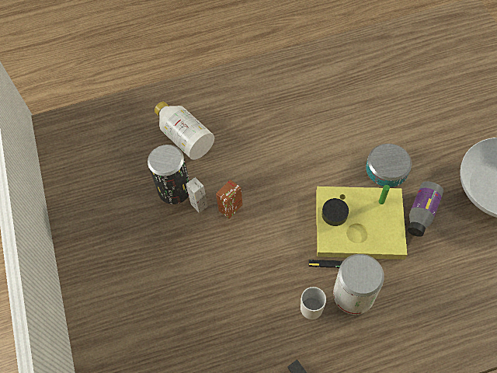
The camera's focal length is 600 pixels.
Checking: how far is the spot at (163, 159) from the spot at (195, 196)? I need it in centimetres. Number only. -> 8.9
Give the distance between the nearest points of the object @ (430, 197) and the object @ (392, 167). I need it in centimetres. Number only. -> 3.0
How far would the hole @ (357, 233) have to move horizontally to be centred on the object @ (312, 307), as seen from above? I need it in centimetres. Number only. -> 16.2
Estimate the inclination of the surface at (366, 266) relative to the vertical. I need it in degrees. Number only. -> 90
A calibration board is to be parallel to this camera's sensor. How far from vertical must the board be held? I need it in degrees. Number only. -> 62
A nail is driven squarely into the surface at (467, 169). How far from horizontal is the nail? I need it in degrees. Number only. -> 41
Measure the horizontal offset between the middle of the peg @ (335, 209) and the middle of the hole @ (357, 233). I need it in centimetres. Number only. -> 5.6
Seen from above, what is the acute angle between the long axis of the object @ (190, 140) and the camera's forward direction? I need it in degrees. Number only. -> 40
